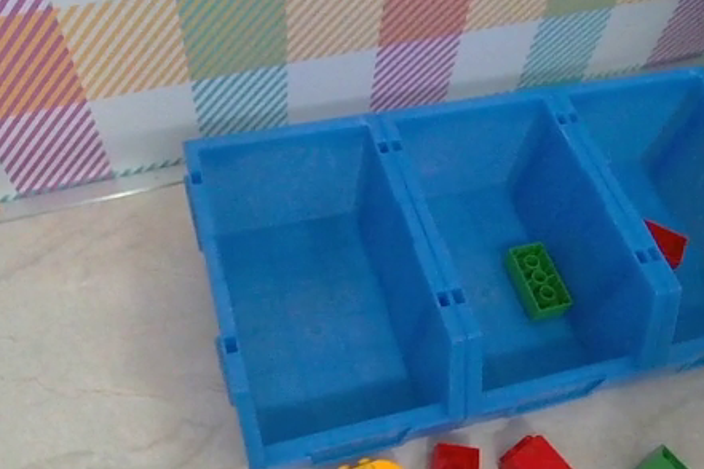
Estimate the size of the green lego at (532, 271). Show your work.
Physical span ≈ 7.1 cm
Edges: (520, 244), (554, 316)
Span in pixels = sqrt((554 - 520)^2 + (316 - 244)^2) = 80 px
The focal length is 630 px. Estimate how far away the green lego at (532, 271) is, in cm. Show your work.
Distance = focal length * physical span / span in pixels = 630 * 7.1 / 80 = 55.9 cm
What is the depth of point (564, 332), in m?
0.539
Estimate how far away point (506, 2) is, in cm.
58.8
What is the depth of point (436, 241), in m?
0.442
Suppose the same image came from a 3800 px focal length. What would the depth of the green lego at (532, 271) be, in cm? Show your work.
Distance = focal length * physical span / span in pixels = 3800 * 7.1 / 80 = 337.2 cm
